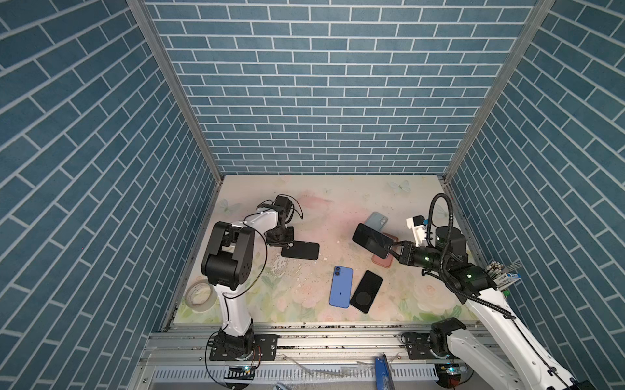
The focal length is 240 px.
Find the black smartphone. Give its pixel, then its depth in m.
(368, 288), 0.868 m
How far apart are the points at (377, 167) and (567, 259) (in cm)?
77.2
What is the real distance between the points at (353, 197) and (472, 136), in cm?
59.6
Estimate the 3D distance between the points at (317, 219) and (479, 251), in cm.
71.2
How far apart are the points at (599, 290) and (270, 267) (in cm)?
94.6
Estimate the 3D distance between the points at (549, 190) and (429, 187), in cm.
53.8
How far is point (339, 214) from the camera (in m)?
1.09
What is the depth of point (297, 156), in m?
1.17
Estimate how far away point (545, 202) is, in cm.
72.0
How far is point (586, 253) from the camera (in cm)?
61.0
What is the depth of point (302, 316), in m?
0.82
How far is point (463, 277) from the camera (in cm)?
54.1
